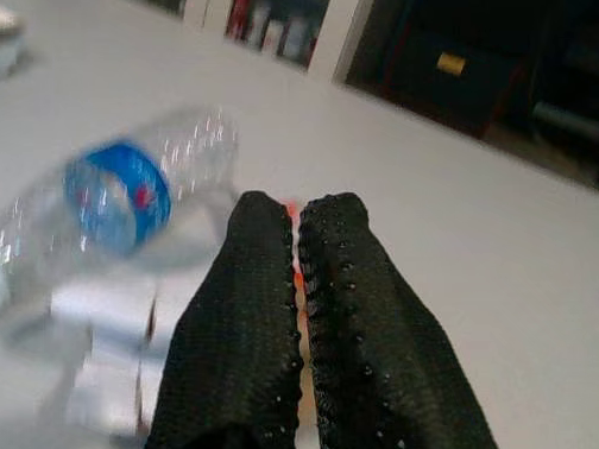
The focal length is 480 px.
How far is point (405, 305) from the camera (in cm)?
6.5
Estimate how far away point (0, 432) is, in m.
0.15
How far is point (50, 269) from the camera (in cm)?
19.4
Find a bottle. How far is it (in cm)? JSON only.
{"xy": [83, 219], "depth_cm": 20.4}
